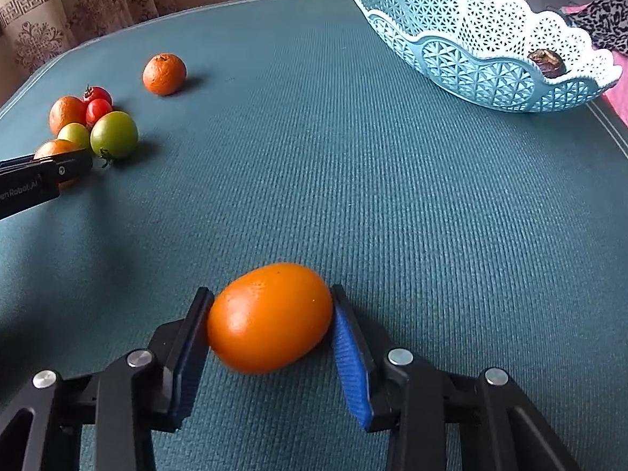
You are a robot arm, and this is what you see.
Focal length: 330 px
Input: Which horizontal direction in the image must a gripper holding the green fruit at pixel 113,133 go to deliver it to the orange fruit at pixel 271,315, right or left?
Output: right
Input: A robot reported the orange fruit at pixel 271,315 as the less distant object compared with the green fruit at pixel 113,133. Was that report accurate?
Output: yes
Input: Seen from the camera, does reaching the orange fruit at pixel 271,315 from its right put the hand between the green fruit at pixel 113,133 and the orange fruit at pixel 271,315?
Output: no
